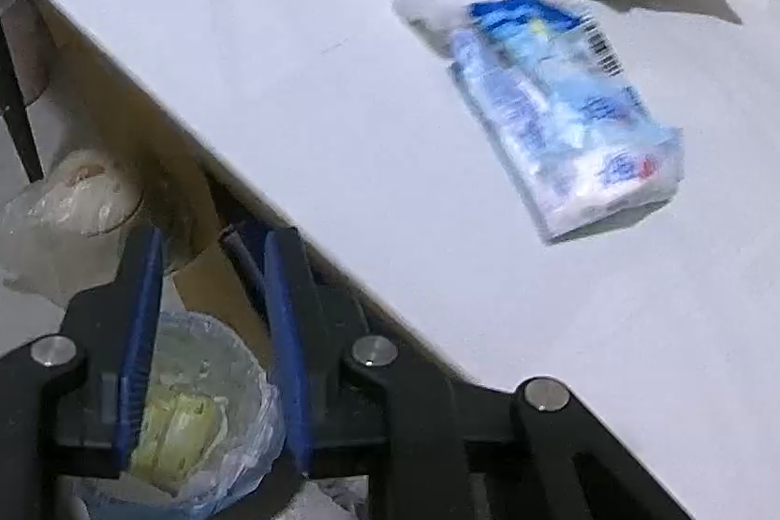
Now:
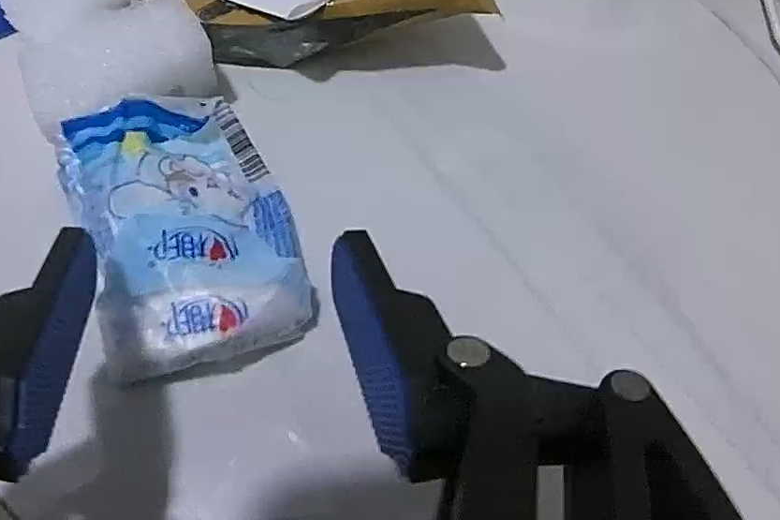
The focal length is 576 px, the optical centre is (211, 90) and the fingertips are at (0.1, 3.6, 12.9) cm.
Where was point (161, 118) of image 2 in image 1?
[546, 12]
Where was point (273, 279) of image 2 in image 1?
[664, 144]
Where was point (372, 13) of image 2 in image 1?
out of view
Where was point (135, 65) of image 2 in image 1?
out of view
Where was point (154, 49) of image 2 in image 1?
out of view
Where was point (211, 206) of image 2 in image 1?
[608, 83]
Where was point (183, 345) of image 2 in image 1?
[617, 190]
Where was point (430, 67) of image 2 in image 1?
[693, 15]
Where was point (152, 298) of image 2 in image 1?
[588, 150]
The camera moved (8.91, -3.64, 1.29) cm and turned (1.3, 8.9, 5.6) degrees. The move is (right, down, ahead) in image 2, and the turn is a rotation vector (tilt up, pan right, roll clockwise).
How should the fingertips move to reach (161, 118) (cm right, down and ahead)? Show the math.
Match in image 1: (546, 12)
Lens distortion: too large to triangulate
Depth ≈ 15.4 cm
Right of the camera = (x − centre x) × depth / focal length = (161 − 211) × 15.4 / 576 = -1.3 cm
Down from the camera = (y − centre y) × depth / focal length = (118 − 90) × 15.4 / 576 = 0.7 cm
Offset = (right, down, depth) − fingertips = (-1.3, 0.7, 15.4) − (0.1, 3.6, 12.9) = (-1.4, -2.9, 2.5) cm
Between the fingers? no
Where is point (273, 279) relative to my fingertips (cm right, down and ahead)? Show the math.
Match in image 1: (664, 144)
Lens distortion: too large to triangulate
Depth ≈ 12.3 cm
Right of the camera ≈ 1.4 cm
Down from the camera ≈ 4.2 cm
Offset = (right, down, depth) − fingertips = (1.4, 4.2, 12.3) − (0.1, 3.6, 12.9) = (1.3, 0.6, -0.6) cm
Between the fingers? yes
